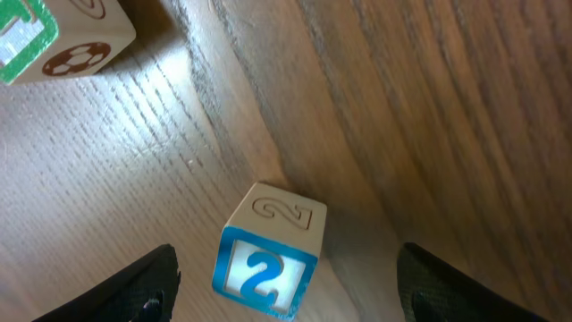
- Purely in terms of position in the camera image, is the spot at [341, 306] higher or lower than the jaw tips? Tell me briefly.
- The spot at [341, 306] is lower in the camera image.
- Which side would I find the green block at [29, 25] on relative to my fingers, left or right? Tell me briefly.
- Left, that's it.
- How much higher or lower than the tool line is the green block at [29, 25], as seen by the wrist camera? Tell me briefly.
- A correction of 72 mm up.
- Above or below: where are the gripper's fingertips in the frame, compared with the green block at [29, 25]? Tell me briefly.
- The gripper's fingertips appear below the green block at [29, 25] in the frame.
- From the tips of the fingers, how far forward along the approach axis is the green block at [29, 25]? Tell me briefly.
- Estimated 12 mm.
